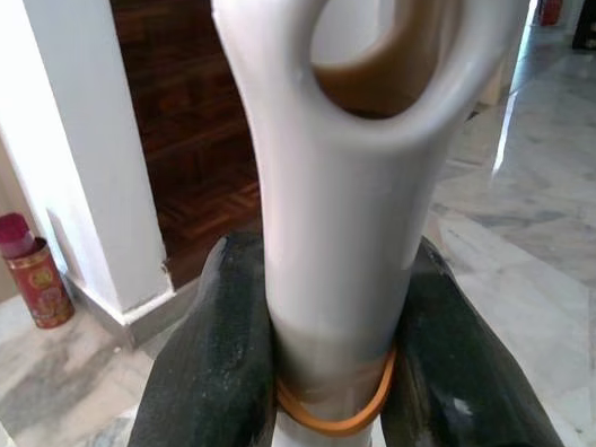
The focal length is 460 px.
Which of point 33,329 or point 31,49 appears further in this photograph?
point 33,329

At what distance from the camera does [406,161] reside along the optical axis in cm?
6.4

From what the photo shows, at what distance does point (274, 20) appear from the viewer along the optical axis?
5.5cm

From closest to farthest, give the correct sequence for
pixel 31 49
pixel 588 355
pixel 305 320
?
1. pixel 305 320
2. pixel 31 49
3. pixel 588 355

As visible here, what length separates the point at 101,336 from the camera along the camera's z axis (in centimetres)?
114.1

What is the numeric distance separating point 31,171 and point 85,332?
0.421 meters

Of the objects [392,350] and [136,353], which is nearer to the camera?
[392,350]

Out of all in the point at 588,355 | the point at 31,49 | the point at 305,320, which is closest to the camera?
the point at 305,320

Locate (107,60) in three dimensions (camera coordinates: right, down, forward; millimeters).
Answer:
(-352, -302, 839)

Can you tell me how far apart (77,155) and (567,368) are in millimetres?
1104

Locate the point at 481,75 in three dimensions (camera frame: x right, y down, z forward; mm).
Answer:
(25, -21, 64)

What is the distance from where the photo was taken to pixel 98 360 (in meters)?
1.074

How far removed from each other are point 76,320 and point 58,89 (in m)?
0.653

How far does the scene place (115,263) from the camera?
3.256ft

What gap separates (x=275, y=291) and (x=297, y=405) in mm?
21

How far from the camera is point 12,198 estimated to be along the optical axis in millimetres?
1181

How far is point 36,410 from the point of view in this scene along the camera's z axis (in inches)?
38.04

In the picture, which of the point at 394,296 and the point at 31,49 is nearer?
the point at 394,296

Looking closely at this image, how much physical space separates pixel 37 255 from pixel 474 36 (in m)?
1.201

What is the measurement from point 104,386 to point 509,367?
1113 mm

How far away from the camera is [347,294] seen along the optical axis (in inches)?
2.29

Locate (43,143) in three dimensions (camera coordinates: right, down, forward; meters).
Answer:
(-0.511, -0.160, 0.906)

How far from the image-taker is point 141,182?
967 millimetres
